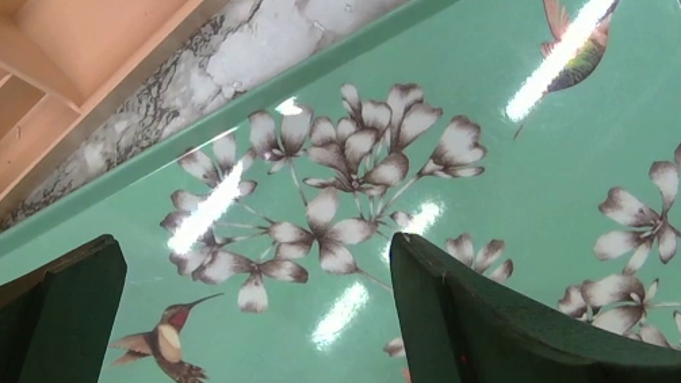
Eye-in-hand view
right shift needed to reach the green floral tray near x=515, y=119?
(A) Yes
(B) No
A

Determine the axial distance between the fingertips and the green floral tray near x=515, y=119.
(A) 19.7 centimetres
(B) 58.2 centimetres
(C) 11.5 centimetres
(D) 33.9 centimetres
C

